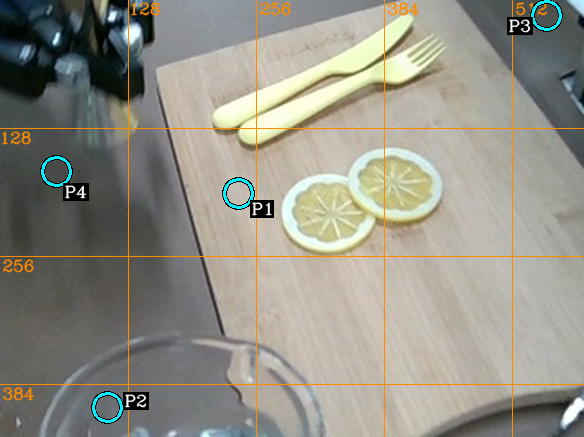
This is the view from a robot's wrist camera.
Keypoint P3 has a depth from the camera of 21.4 inches.
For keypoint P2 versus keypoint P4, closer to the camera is keypoint P2.
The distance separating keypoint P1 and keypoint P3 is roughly 11.2 inches.
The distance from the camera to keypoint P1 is 17.6 inches.
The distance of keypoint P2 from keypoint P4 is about 14.1 inches.
